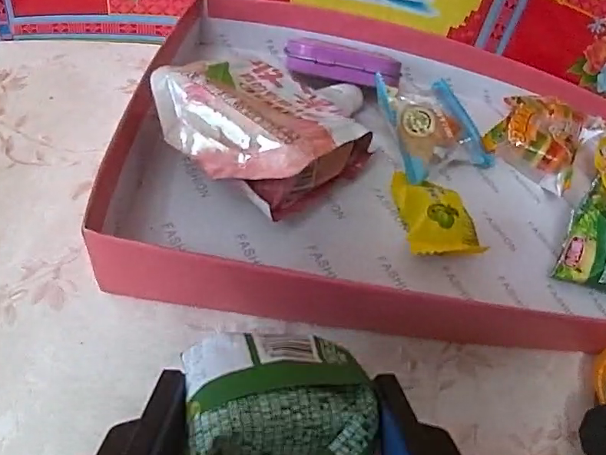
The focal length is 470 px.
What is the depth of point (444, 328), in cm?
14.7
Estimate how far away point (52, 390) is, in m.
0.130
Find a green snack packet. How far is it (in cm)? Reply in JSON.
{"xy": [270, 402], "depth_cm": 9.4}
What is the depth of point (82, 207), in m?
0.171
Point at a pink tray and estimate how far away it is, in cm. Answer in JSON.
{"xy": [134, 260], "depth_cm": 13.1}
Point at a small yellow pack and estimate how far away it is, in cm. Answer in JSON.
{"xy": [437, 221], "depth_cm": 16.6}
